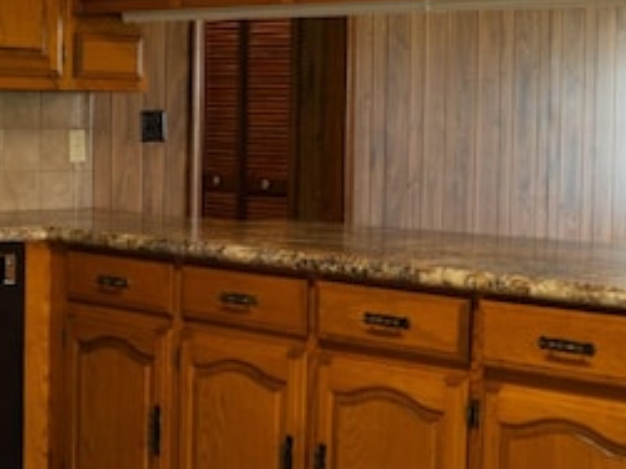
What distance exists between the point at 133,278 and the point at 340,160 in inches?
100

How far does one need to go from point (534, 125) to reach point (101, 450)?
2729mm

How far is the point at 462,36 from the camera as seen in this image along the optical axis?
5.95 m

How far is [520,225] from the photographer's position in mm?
5982

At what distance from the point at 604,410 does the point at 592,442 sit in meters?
0.08

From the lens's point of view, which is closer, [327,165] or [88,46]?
[88,46]

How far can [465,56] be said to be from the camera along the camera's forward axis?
595cm

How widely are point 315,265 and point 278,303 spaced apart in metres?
0.18

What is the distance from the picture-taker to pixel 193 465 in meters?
3.71

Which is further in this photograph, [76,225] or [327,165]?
[327,165]

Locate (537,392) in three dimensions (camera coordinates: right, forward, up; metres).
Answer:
(0.47, 3.00, -0.33)

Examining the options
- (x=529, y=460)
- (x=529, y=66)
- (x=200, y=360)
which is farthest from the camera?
(x=529, y=66)

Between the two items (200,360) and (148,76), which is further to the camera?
(148,76)

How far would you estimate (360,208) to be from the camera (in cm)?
616

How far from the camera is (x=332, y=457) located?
338 centimetres

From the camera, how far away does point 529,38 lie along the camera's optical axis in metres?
5.93

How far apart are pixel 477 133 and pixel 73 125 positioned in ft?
6.26

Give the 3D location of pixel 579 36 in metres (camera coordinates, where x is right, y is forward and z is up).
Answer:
(1.13, 5.96, 0.85)

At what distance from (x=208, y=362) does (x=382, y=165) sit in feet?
8.53

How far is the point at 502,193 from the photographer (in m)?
5.96

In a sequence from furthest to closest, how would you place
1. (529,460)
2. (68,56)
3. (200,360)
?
(68,56) > (200,360) > (529,460)

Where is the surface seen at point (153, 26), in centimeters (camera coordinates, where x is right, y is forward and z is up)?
(-57, 489, 74)

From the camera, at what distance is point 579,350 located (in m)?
2.91
